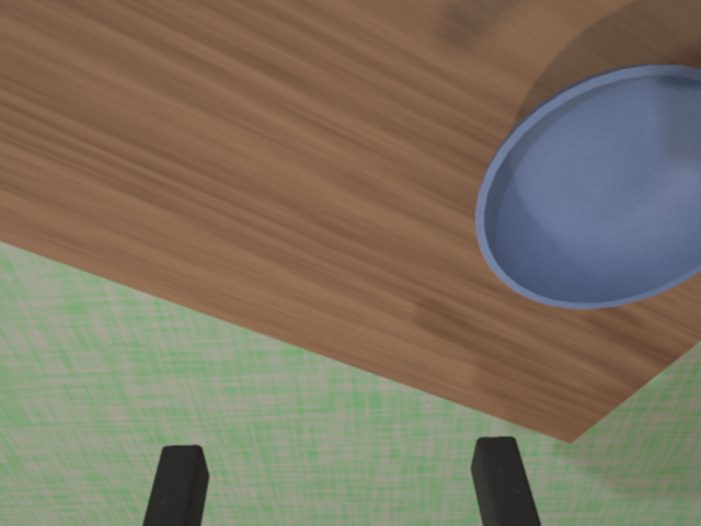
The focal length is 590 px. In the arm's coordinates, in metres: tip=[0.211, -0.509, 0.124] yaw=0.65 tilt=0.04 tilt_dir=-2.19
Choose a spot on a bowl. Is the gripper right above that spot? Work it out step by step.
Bowl: pixel (598, 191)
Where the gripper would land: (345, 187)
Gap right in the picture ~ 0.096 m
Gap up in the picture ~ 0.001 m
Picture right, in the arm's axes = (cos(yaw), sin(yaw)) = (cos(0.65), sin(0.65)) = (0.796, 0.605)
Picture up, in the arm's axes = (-sin(yaw), cos(yaw)) = (-0.605, 0.796)
Move = gap right * picture right + gap up * picture up = 0.096 * (0.796, 0.605) + 0.001 * (-0.605, 0.796) = (0.076, 0.059) m
New position = tip + move = (0.211, -0.509) + (0.076, 0.059) = (0.287, -0.450) m
Distance to move = sqrt(0.076**2 + 0.059**2) = 0.096 m
Lined up (within 0.02 m)? 0.096 >= 0.02, so no
